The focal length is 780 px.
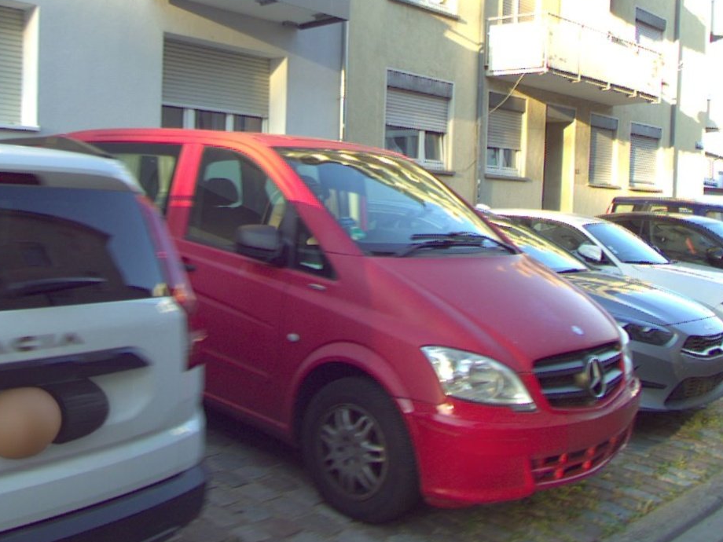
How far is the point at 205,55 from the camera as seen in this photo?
1039cm

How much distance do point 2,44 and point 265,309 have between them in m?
5.94

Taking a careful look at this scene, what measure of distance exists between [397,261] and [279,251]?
611mm

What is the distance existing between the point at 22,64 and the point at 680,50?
19.1 m

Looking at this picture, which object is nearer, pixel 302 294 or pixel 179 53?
pixel 302 294

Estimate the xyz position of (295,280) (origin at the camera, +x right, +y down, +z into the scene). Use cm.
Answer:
(-35, 5, 409)

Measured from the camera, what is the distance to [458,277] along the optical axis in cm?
396

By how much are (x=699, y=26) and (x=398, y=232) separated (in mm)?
22380

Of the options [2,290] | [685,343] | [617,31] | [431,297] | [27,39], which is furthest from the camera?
[617,31]

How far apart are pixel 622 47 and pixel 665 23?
5.90 meters

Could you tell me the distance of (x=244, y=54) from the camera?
10.9 metres

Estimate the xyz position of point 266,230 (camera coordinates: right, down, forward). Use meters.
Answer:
(-0.50, -0.20, 4.06)

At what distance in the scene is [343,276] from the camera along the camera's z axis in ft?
12.8

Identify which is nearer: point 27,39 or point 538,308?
point 538,308

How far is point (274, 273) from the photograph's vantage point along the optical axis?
417 centimetres

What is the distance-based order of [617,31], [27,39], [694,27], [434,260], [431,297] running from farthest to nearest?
[694,27] → [617,31] → [27,39] → [434,260] → [431,297]

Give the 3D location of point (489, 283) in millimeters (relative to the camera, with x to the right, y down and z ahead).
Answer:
(615, 53, 4029)

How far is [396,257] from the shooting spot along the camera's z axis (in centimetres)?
393

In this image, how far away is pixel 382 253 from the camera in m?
3.96

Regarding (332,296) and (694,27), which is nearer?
(332,296)

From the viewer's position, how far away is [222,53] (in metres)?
10.6

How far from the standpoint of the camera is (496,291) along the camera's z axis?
3.97m

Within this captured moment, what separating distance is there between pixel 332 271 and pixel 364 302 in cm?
25
